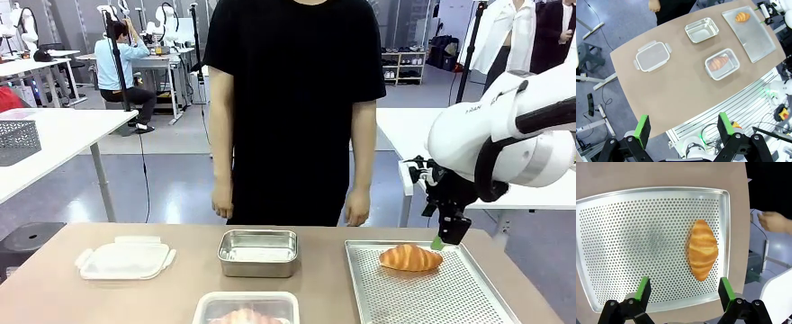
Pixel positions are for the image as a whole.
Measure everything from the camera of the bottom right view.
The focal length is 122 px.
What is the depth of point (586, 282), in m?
0.239
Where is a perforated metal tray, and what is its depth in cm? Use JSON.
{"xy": [627, 246], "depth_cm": 25.4}
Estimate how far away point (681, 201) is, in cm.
26.4
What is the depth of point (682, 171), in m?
0.252
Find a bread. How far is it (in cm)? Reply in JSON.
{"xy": [703, 249], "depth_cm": 25.0}
